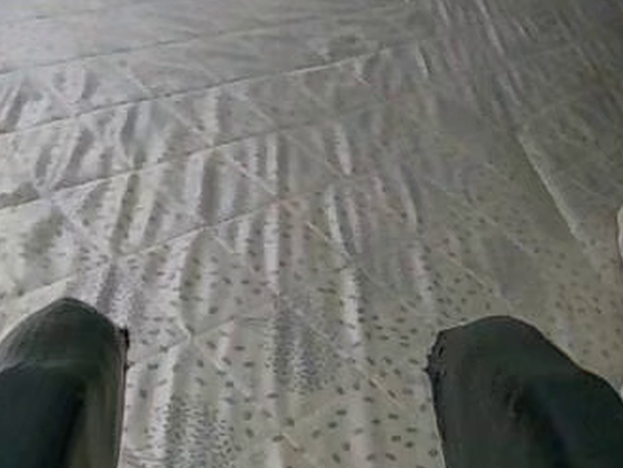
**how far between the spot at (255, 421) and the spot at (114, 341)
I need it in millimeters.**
467 mm.

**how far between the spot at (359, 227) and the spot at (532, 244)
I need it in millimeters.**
192 mm.

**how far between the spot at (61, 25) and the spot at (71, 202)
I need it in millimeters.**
311 mm.

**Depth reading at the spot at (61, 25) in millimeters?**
874 mm.

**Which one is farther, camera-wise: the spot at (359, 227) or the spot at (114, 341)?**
The spot at (359, 227).

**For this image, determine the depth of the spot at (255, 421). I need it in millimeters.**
538 mm.

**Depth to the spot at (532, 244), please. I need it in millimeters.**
821 mm.

